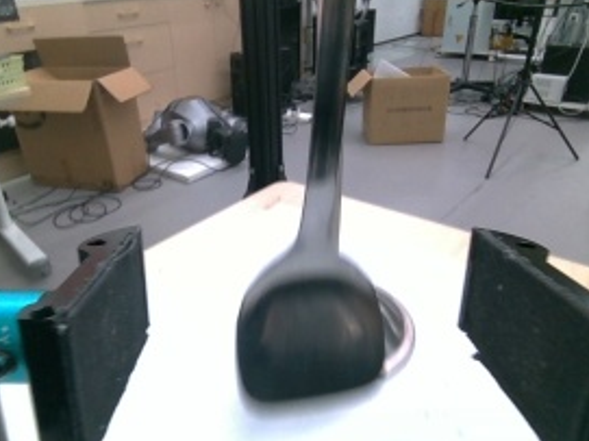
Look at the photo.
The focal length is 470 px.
**Depth of the spot at (290, 74) from the viewer?**
11.9 feet

**Can you estimate how far the spot at (351, 153) is from the spot at (11, 426)?**
8.1 feet

**Tell me the distance from the viewpoint to the spot at (11, 426).**
1.0 feet

**Does the spot at (194, 335) sit beyond the 0.8 feet mark from the camera? True or false?**
True

**Do you think the spot at (450, 279) or the spot at (383, 79) is closer to the camera?**
The spot at (450, 279)

**Looking at this photo, what's the depth of the spot at (235, 142)?**
7.8 feet

